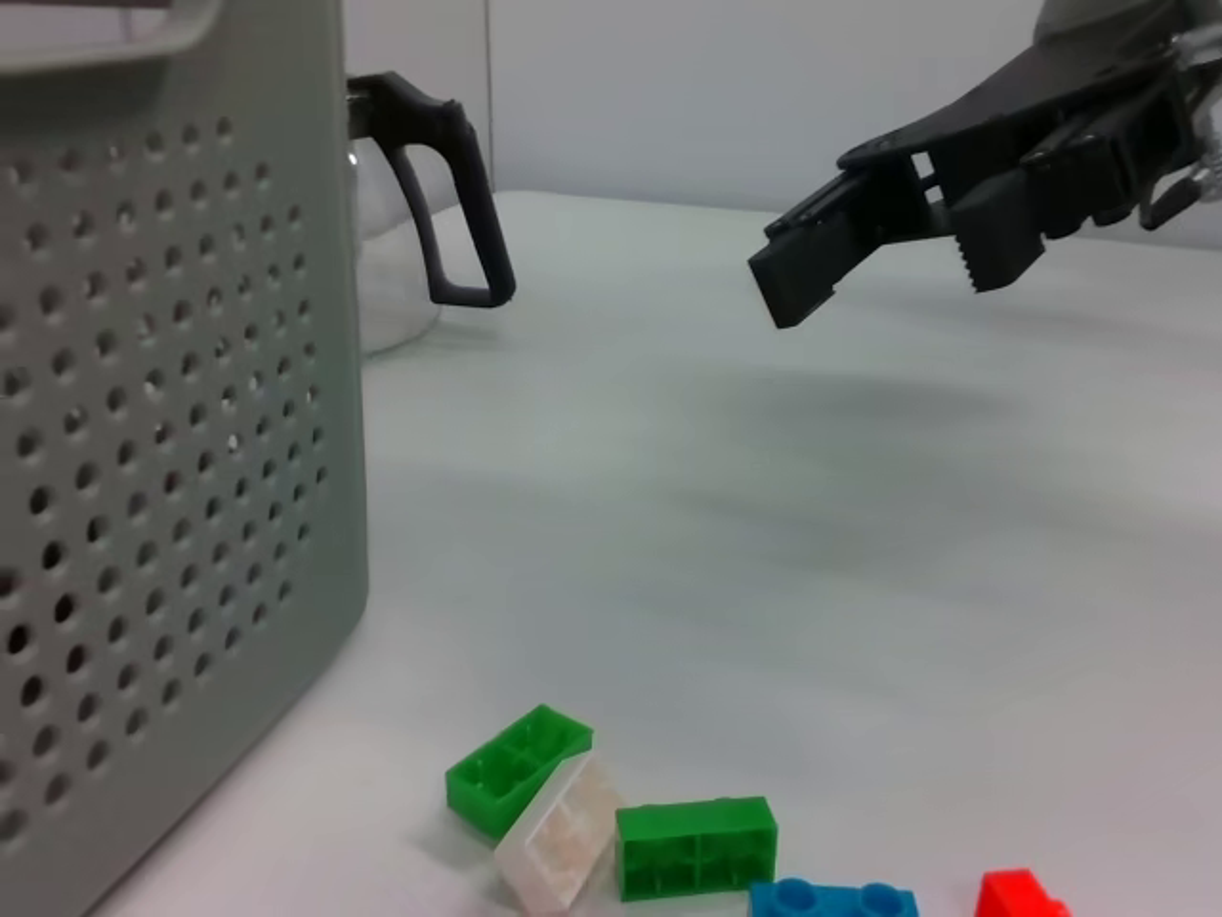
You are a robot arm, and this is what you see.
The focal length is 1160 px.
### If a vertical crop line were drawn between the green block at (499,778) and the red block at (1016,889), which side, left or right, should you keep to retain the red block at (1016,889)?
right

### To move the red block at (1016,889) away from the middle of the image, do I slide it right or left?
right

